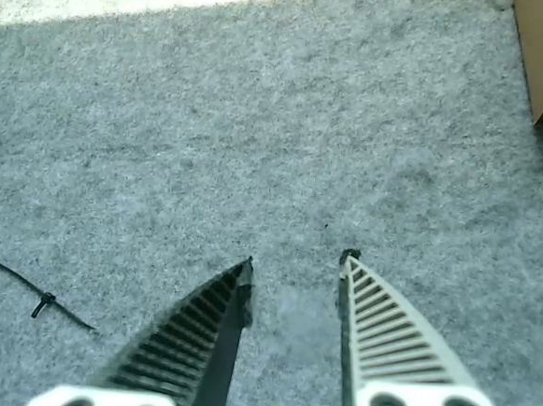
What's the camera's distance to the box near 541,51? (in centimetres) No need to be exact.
19 cm.
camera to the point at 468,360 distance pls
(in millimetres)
The camera is 169 mm from the point at 468,360.
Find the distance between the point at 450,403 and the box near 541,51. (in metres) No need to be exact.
0.17 m or so.
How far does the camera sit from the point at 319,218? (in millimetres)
I'd estimate 201 mm.
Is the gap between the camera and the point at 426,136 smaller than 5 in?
no
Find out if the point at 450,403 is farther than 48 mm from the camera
yes
